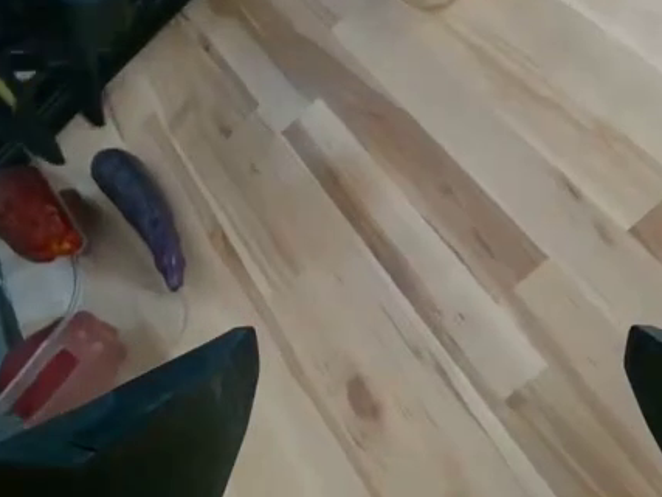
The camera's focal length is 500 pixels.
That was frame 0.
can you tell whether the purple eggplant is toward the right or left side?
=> left
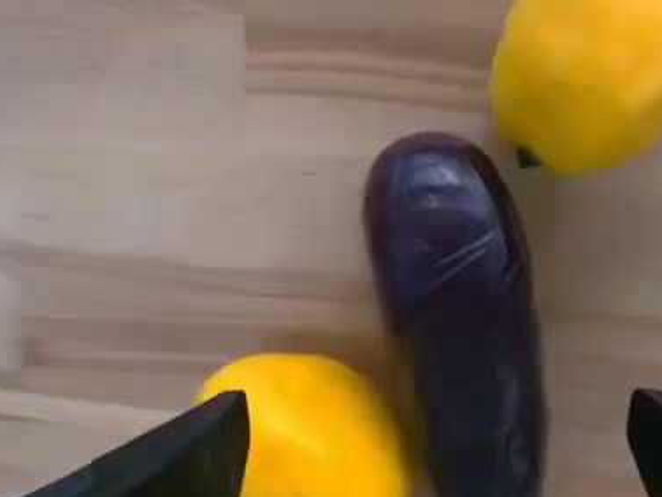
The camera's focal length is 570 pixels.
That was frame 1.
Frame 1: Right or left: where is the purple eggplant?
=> right
